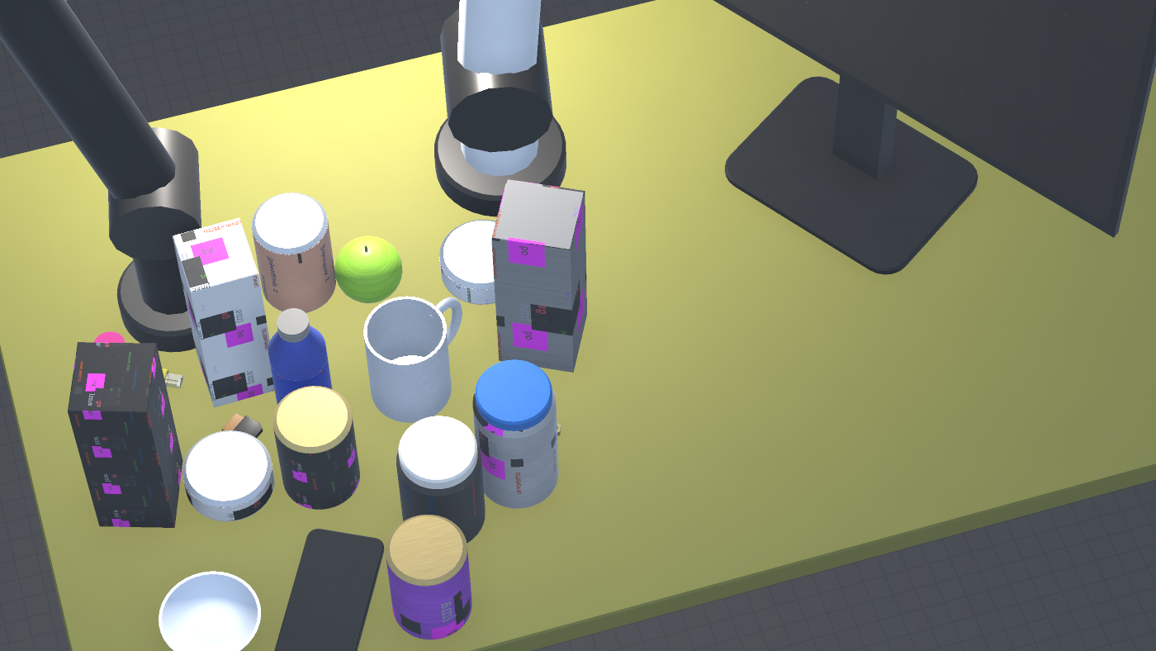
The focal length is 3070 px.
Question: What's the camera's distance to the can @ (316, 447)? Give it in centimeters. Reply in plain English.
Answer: Close to 283 cm.

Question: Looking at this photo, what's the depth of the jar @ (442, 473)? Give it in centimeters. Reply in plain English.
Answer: Somewhere near 279 cm.

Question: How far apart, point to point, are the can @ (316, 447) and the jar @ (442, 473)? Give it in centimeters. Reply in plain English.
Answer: Close to 12 cm.

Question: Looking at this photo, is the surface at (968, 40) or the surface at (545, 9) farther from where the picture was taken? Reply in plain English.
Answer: The surface at (545, 9), I'd say.

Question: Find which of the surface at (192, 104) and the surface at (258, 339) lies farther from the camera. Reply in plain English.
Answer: I'd go with the surface at (192, 104).

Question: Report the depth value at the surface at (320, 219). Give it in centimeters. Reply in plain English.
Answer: 298 cm or so.

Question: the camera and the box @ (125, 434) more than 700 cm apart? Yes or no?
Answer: No

